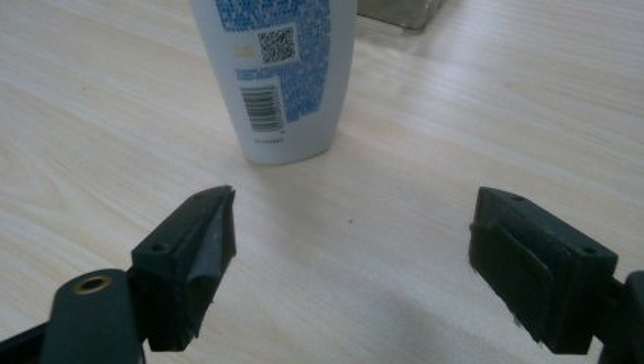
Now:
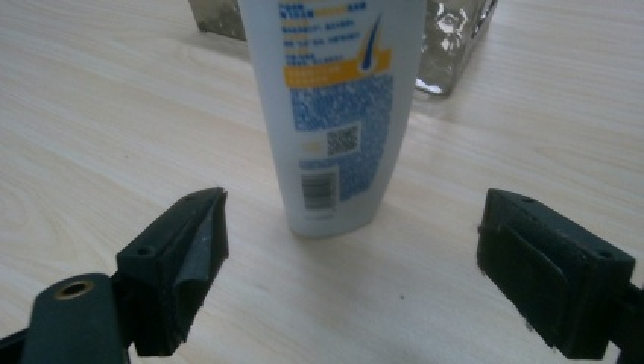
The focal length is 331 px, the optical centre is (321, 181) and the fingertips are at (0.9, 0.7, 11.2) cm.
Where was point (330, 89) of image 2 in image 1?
out of view
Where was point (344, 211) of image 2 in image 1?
[294, 135]
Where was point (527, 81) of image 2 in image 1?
[508, 17]
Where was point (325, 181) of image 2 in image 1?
[267, 95]
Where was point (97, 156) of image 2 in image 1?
[55, 88]
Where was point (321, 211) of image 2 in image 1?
[269, 133]
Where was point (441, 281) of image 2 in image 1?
[393, 207]
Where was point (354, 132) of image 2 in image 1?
[289, 36]
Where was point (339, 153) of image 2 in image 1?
[276, 62]
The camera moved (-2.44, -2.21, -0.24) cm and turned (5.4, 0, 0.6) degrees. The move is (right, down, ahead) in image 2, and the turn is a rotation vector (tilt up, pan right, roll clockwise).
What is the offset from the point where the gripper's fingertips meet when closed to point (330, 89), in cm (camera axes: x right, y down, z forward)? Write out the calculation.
In image 1: out of view, so can't triangulate
Estimated depth ≈ 10.7 cm
Right of the camera = (x − centre x) × depth / focal length = (330 − 321) × 10.7 / 331 = 0.3 cm
Down from the camera = (y − centre y) × depth / focal length = (89 − 181) × 10.7 / 331 = -3.0 cm
From the fingertips = (right, down, depth) − fingertips = (0.3, -3.0, 10.7) − (0.9, 0.7, 11.2) = (-0.6, -3.7, -0.5) cm
Between the fingers? no
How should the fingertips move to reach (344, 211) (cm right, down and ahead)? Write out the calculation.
In image 1: (294, 135)
Lens distortion: small
Without the rotation = (294, 135) rotated by (-5.4, 0, -0.6) degrees = (294, 167)
Disparity in x = 294 − 344 = -50 px
Pixels from centre = 294 − 321 = -27 px
Depth = (focal length × move right − pixels from centre × move ahead) / disparity = (331 × (-2.44) − (-27) × (-0.24)) / (-50) = (-807.64 − 6.48) / (-50) = -814.12 / (-50) = 16.3 cm
Right of the camera = (x − centre x) × depth / focal length = (344 − 321) × 16.3 / 331 = 1.1 cm
Down from the camera = (y − centre y) × depth / focal length = (211 − 181) × 16.3 / 331 = 1.5 cm
From the fingertips = (right, down, depth) − fingertips = (1.1, 1.5, 16.3) − (0.9, 0.7, 11.2) = (0.2, 0.8, 5.1) cm
Between the fingers? no
